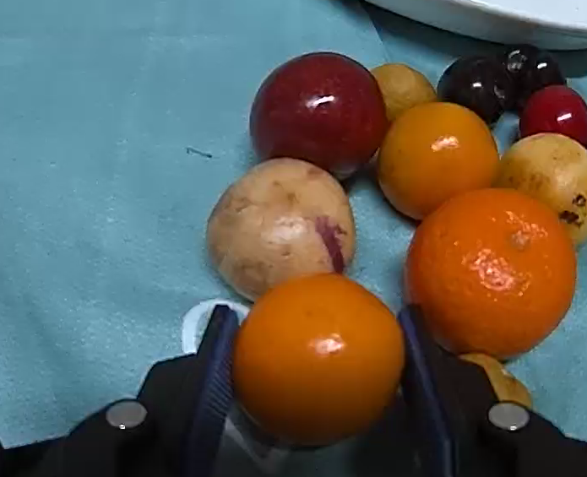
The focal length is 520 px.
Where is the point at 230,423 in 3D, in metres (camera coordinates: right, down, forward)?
(-0.015, 0.045, 0.120)

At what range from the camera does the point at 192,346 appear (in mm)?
130

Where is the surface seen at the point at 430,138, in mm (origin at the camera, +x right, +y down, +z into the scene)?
(39, -28, 141)

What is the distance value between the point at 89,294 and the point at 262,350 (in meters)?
0.058

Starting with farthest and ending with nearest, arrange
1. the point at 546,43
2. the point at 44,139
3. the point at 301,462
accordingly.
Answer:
the point at 546,43, the point at 44,139, the point at 301,462

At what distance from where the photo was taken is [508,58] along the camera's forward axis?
18.8 cm

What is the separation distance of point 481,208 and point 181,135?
0.101m

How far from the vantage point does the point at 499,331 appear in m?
0.115

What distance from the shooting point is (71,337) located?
125 millimetres

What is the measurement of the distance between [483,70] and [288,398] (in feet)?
0.466

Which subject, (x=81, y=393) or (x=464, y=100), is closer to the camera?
(x=81, y=393)

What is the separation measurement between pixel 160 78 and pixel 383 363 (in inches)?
5.40

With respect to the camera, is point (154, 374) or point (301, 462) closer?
point (154, 374)

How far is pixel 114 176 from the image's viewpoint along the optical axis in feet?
0.516

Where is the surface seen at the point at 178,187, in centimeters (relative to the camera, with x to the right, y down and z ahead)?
(-3.6, -1.6, 15.8)

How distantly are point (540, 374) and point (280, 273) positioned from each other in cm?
7.9

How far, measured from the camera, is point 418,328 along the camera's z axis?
108mm

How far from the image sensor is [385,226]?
0.518 ft

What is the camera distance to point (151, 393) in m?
0.089

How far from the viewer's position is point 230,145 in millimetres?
170

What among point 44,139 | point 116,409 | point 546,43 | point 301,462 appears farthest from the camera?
point 546,43

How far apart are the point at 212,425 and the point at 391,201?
92mm

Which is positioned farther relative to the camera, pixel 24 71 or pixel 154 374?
pixel 24 71
